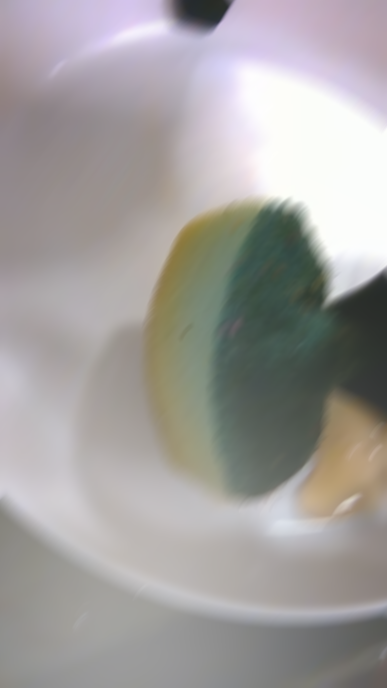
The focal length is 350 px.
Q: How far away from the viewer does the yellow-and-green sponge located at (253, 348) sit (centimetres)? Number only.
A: 6.9
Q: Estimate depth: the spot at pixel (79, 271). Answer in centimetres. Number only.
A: 10.0
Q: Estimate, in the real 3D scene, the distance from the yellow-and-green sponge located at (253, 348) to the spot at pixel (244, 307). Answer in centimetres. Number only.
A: 0.8
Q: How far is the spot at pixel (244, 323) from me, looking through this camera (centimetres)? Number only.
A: 6.9
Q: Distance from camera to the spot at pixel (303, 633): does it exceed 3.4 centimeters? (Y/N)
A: Y
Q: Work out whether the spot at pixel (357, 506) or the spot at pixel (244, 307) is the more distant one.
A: spot at pixel (357, 506)
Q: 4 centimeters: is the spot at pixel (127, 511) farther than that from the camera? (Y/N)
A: Y
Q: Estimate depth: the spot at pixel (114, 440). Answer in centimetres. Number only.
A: 8.9
